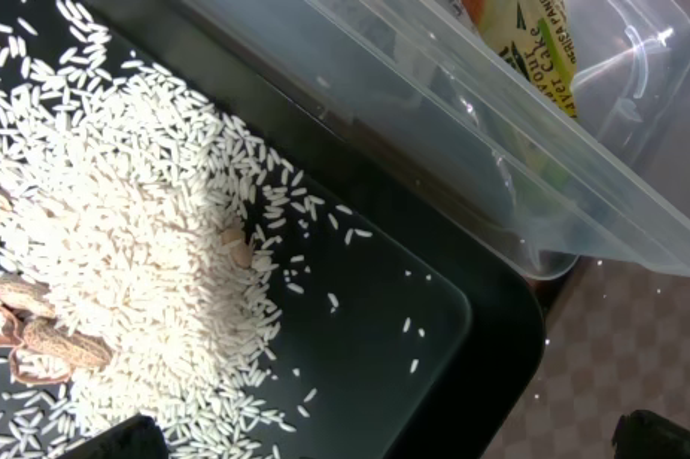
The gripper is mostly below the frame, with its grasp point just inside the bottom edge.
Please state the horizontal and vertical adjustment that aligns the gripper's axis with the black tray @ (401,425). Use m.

0.007 m to the right, then 0.076 m down

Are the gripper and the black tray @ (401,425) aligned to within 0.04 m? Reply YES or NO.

NO

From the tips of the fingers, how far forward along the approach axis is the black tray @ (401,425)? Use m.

Approximately 0.083 m

